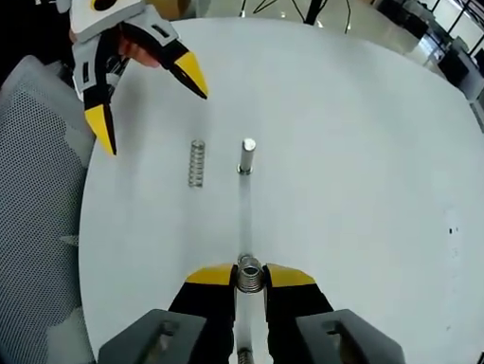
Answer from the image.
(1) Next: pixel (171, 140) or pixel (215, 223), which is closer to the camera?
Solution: Pixel (215, 223).
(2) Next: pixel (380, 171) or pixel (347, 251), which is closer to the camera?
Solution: Pixel (347, 251).
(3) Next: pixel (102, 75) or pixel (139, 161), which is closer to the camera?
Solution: Pixel (102, 75).
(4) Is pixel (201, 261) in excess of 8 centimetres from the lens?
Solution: Yes.
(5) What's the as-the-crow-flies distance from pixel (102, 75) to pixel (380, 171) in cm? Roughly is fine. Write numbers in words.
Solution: Thirty-six centimetres.
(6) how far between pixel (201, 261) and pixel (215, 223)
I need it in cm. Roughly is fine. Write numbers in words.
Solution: Four centimetres.
